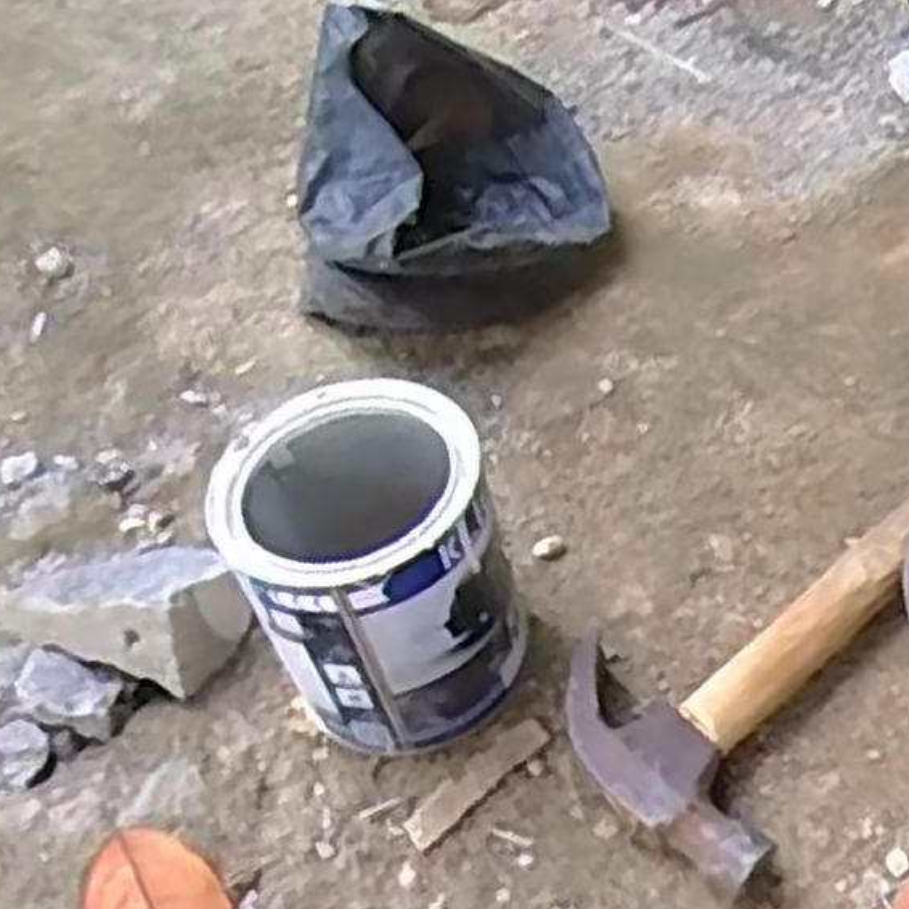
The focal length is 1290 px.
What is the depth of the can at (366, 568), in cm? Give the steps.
Edge pixels: (293, 399), (479, 725)
Physical size: about 16.5 cm
Apparent size = sqrt((479 - 293)^2 + (725 - 399)^2) = 375 px
Depth = focal length * physical size / apparent size = 1290 * 16.5 / 375 = 56.8 cm
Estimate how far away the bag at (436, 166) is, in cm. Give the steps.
Edge pixels: (389, 7), (389, 334)
Physical size: about 19.0 cm
Apparent size = 334 - 7 = 327 px
Depth = focal length * physical size / apparent size = 1290 * 19.0 / 327 = 75.0 cm
